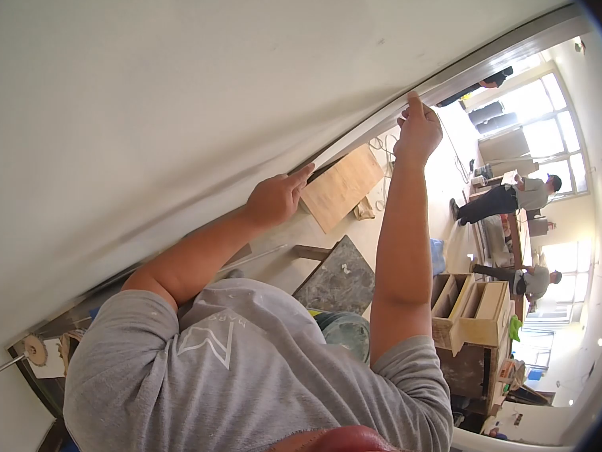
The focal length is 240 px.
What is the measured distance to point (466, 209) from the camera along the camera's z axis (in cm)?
258.8

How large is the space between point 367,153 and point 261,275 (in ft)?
3.33

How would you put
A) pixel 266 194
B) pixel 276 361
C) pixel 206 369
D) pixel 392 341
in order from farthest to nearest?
pixel 266 194
pixel 392 341
pixel 276 361
pixel 206 369

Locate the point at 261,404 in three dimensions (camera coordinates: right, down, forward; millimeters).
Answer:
(-29, 155, 168)

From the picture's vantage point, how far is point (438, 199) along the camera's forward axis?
2402mm

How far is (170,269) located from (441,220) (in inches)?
108.31

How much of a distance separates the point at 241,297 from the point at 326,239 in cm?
131.3

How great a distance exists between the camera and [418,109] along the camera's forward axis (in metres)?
0.33

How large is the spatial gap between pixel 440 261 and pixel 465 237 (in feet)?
2.85

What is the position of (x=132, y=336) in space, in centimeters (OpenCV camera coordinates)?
(-16.2, 11.0, 17.8)

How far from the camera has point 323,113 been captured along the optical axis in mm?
307

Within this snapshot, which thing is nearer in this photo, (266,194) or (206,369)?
(206,369)

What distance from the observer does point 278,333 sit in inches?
11.98

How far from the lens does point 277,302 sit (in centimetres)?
39.7

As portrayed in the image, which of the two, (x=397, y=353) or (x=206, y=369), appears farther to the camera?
(x=397, y=353)

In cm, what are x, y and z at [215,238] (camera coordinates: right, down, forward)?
(-13.9, 2.0, 38.0)

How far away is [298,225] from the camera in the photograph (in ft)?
5.23

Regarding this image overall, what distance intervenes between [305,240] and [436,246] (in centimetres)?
150.3

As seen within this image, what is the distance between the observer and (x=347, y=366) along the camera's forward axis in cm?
24.8

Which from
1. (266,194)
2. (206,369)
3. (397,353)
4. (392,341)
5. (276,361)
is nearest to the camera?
(206,369)

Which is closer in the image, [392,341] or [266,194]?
[392,341]

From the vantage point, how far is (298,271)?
153.5 centimetres

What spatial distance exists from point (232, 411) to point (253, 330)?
13.9 centimetres
